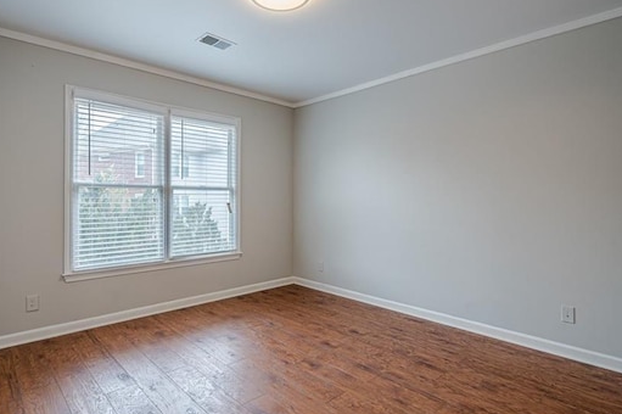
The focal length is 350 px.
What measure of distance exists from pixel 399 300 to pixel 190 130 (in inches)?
121

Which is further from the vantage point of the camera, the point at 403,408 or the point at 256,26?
the point at 256,26

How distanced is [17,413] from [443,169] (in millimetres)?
3827

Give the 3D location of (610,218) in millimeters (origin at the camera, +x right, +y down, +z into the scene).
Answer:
(2247, 84, 2786)

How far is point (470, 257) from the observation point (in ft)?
11.5

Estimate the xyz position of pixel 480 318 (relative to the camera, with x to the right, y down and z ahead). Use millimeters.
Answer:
(1587, 1046, 3445)

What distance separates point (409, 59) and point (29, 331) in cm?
431

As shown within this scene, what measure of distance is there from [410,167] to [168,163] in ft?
8.77

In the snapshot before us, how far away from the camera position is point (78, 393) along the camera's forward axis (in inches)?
86.9

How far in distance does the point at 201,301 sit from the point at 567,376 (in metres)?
3.47

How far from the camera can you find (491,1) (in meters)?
2.56

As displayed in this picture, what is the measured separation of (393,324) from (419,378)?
1063 millimetres

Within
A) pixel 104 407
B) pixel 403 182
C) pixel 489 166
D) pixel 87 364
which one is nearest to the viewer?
pixel 104 407

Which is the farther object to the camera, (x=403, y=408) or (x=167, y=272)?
(x=167, y=272)

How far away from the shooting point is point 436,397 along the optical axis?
2.31 metres

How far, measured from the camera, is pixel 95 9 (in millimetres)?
2530

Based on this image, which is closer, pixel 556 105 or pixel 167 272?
pixel 556 105

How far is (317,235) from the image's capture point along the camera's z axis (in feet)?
16.2

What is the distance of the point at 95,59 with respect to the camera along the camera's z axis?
3293mm

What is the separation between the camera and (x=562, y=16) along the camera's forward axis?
9.14 feet

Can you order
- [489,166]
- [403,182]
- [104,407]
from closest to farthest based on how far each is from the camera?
[104,407], [489,166], [403,182]

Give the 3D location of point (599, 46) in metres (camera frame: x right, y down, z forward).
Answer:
(2.19, -1.22, 2.79)

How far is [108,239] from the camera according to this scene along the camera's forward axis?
3.42 metres
